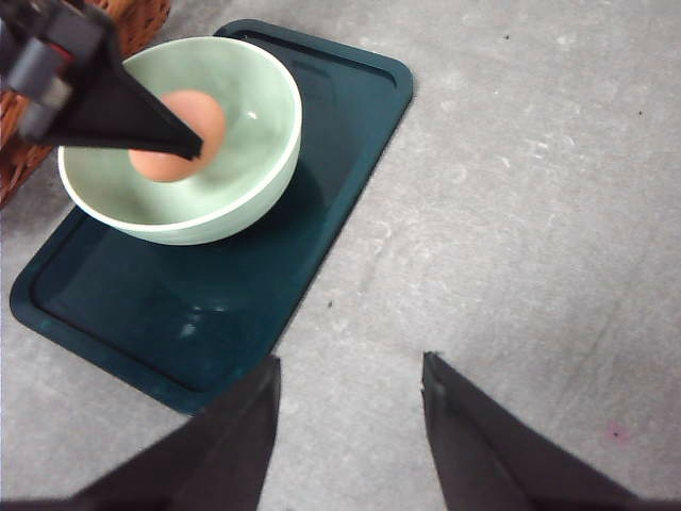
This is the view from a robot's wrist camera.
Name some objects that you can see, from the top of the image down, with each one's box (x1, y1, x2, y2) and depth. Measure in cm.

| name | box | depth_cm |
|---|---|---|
| brown wicker basket | [0, 0, 170, 209] | 35.8 |
| dark green tray | [11, 20, 413, 413] | 27.6 |
| light green bowl | [59, 37, 302, 245] | 29.7 |

